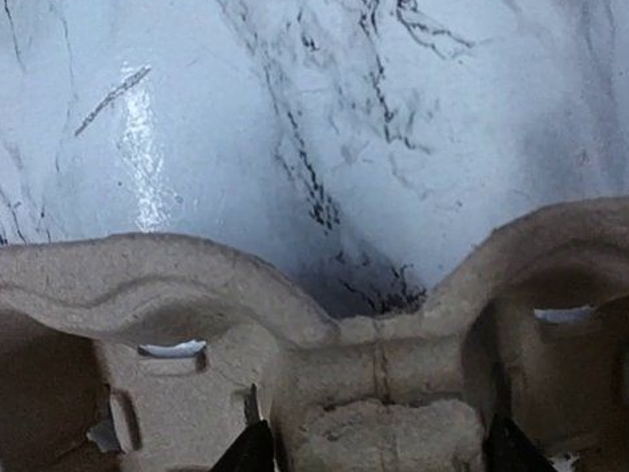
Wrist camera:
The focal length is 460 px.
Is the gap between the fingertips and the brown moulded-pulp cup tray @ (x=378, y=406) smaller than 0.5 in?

No.

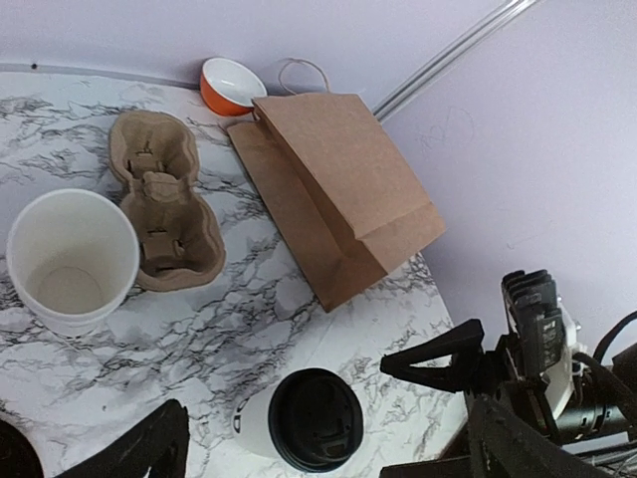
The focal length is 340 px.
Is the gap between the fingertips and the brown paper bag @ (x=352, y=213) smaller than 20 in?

Yes.

